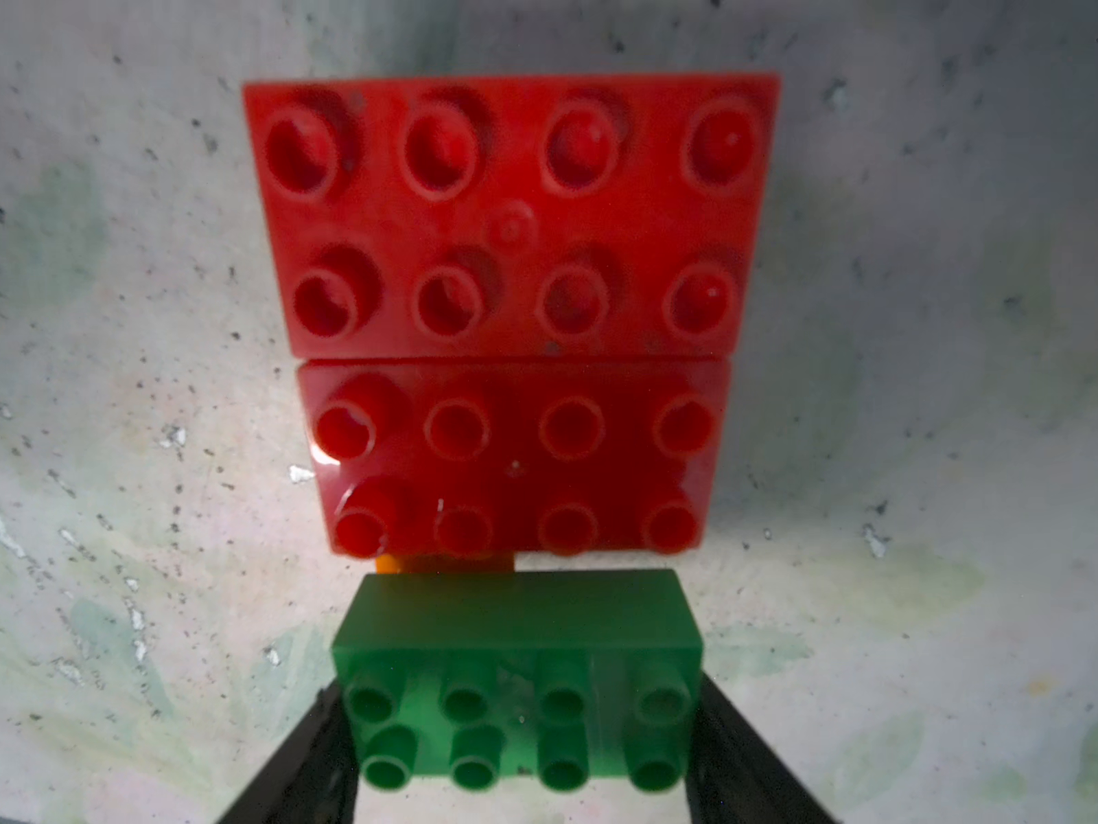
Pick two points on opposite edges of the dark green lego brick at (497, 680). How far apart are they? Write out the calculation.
True size ~ 5.8 cm
Edge pixels: (340, 680), (699, 680)
Size in the image = 699 - 340 = 359 px
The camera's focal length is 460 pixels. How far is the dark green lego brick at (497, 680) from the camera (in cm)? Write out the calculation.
Distance = focal length * true size / size in the image = 460 * 5.8 / 359 = 7.4 cm
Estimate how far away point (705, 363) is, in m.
0.064
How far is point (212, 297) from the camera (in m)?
0.102
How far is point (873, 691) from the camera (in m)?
0.141
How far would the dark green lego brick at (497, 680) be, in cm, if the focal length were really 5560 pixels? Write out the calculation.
Distance = focal length * true size / size in the image = 5560 * 5.8 / 359 = 89.8 cm
